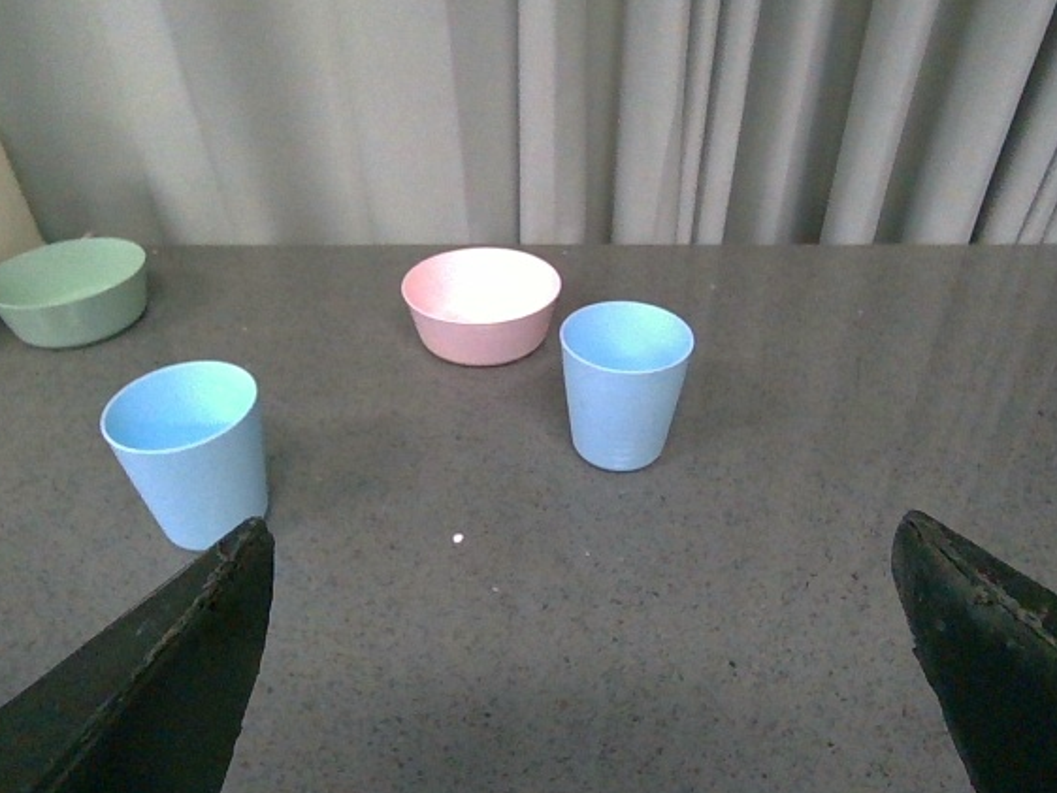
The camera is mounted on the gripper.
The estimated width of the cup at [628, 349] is 6.6 cm.
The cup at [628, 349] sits 47.8 cm from the camera.
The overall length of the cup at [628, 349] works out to 10.5 cm.
